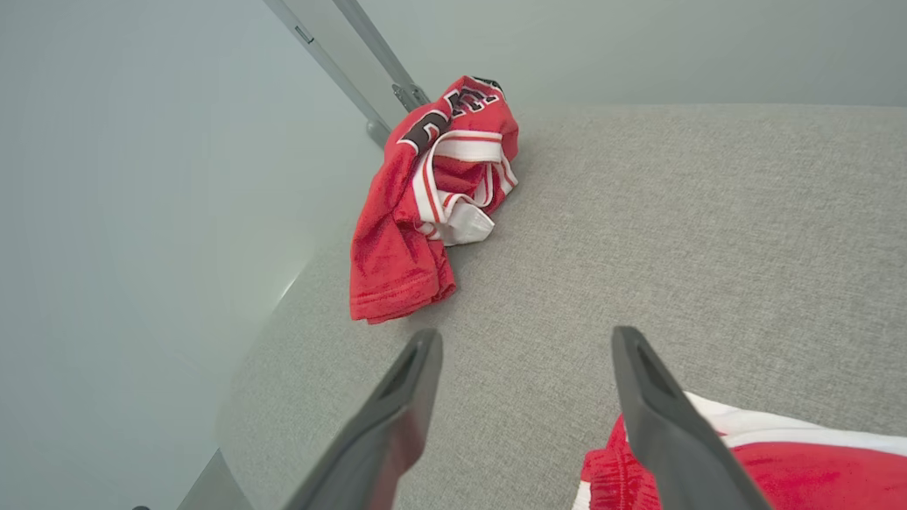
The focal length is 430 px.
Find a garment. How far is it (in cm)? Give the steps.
Position in the image: (446, 180)
Endpoints: (376, 174), (487, 235)
Span in pixels = √((487 − 376)² + (235 − 174)²) = 127 px
Real span ≈ 8.9 cm
Depth = focal length × real span / span in pixels = 430 × 8.9 / 127 = 30.1 cm
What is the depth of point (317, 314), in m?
0.41
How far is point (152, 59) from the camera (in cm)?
53.9
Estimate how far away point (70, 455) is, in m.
0.56
